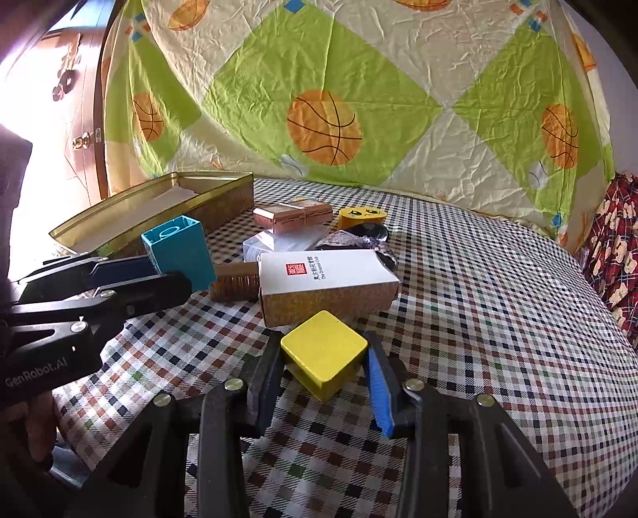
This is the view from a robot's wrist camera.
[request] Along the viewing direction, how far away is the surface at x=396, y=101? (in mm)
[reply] It's about 366 millimeters away.
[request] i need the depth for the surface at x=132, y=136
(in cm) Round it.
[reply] It's roughly 49 centimeters from the lens.
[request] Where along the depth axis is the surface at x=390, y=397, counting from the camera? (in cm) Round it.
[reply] Depth: 7 centimeters.
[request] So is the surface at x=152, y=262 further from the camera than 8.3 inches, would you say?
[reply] no
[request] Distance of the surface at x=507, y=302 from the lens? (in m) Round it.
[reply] About 0.20 meters.
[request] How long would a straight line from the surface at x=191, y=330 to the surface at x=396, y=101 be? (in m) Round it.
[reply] That's roughly 0.48 meters.
